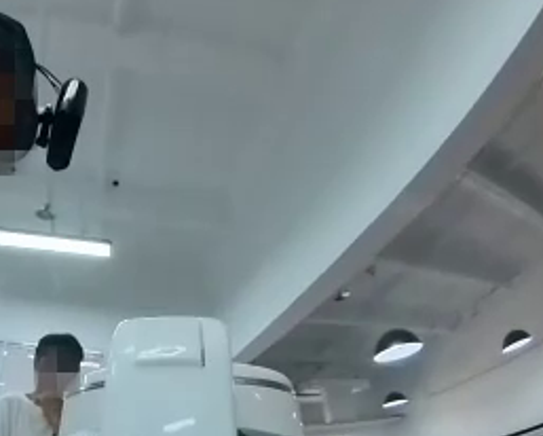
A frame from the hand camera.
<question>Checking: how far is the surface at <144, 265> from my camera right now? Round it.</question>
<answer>About 3.7 m</answer>
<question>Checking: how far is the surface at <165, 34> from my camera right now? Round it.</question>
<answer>About 2.2 m</answer>
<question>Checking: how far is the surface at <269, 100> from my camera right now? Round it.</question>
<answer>About 2.8 m</answer>
